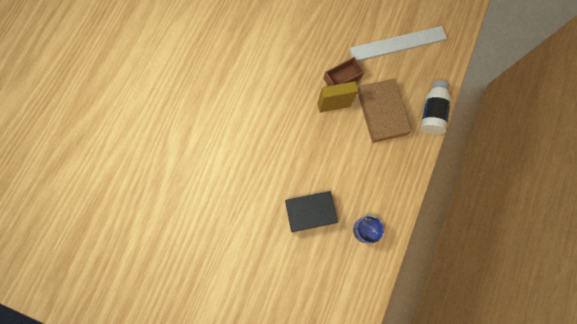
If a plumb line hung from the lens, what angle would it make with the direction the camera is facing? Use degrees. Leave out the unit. 13
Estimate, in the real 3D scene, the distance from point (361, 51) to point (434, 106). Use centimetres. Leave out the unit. 18
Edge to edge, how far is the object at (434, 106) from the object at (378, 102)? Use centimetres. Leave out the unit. 2
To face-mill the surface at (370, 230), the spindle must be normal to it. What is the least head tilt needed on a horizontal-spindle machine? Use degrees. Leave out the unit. 90
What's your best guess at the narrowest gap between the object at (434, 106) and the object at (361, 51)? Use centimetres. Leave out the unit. 9
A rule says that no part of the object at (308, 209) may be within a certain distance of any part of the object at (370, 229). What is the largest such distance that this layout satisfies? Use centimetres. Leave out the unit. 3
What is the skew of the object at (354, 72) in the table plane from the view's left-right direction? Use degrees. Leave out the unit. 30
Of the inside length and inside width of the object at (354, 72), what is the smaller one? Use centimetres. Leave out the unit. 3
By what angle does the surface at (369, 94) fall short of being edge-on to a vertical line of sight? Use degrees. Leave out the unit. 90
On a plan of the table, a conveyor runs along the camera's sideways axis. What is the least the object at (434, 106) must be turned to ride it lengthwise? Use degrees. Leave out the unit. 76
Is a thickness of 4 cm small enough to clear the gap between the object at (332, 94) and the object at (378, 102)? no
